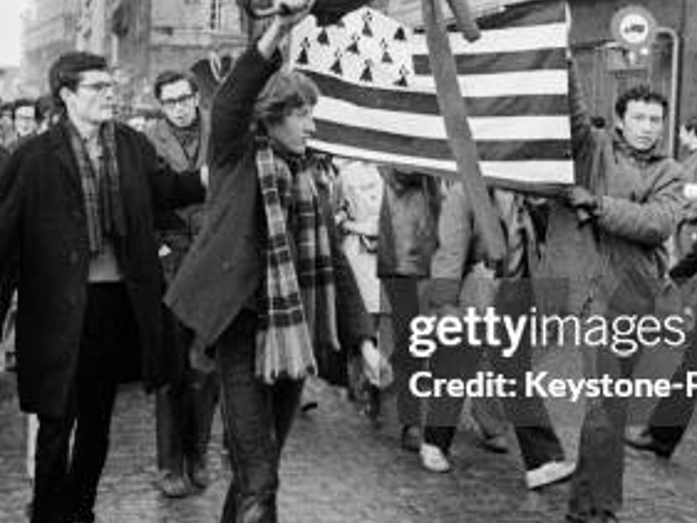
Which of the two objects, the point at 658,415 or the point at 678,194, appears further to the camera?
the point at 658,415

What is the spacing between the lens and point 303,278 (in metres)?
5.08

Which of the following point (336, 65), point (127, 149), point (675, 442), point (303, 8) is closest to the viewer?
point (303, 8)

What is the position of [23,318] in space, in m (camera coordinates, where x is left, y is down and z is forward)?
(1.21, 0.21, 5.49)

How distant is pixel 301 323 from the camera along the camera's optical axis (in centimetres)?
487

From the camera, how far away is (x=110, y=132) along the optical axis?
225 inches

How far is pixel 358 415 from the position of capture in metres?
9.21

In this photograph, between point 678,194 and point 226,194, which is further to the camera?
point 678,194

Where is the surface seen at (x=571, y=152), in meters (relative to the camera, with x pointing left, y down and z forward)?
(-0.95, -0.47, 6.44)

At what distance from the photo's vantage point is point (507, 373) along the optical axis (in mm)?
7694

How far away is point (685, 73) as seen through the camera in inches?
739

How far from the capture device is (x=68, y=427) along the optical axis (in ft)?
18.1

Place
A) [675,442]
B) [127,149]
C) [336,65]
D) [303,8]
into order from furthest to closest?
1. [675,442]
2. [336,65]
3. [127,149]
4. [303,8]

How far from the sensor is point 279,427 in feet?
16.8

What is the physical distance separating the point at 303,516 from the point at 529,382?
4.54 feet

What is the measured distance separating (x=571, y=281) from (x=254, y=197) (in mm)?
2146

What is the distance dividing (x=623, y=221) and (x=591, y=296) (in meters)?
0.35

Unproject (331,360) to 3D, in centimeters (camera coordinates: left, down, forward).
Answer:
(6, 35, 523)

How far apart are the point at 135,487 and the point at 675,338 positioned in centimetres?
271

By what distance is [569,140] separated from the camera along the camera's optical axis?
6.35 metres

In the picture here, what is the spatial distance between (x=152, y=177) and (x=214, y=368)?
3.45ft

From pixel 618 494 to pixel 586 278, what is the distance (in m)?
0.93
